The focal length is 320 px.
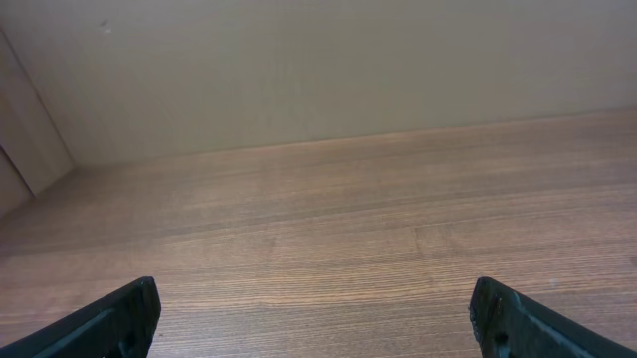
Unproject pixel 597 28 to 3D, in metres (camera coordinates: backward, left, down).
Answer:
(-0.522, -0.455, -0.248)

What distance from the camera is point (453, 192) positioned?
1.387 feet

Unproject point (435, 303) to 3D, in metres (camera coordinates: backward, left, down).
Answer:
(-0.281, -0.101, 0.108)

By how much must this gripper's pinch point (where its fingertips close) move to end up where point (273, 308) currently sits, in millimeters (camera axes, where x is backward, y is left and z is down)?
(-202, 42, 85)

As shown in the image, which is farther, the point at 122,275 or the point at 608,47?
the point at 608,47

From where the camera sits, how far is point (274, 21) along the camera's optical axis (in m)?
0.518

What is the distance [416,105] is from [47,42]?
2.100 feet

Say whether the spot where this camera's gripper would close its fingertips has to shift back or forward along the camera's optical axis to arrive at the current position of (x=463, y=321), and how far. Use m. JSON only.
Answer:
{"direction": "forward", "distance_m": 0.167}

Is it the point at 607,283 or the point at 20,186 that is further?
the point at 20,186

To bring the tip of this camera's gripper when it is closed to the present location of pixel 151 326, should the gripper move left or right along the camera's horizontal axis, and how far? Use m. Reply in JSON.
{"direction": "left", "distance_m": 0.047}

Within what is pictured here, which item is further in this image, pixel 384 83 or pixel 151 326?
pixel 384 83

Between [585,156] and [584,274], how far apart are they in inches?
9.97

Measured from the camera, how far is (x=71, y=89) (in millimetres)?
572

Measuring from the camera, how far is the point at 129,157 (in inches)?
25.27

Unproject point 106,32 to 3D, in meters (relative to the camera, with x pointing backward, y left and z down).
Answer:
(-0.526, 0.350, -0.244)

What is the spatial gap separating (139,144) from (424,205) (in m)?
0.541

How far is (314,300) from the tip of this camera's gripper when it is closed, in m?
0.219

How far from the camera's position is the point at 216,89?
1.880ft

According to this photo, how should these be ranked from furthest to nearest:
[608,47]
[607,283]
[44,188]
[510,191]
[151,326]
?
[44,188] → [608,47] → [510,191] → [607,283] → [151,326]

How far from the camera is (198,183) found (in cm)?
53.2

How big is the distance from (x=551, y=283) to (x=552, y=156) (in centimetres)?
26.4

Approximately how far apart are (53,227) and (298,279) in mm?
397

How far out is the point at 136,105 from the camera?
588mm

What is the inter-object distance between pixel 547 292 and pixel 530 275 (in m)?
0.020

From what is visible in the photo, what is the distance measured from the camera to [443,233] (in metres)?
0.357

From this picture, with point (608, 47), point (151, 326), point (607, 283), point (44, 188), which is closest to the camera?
point (151, 326)

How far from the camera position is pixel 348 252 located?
0.350 m
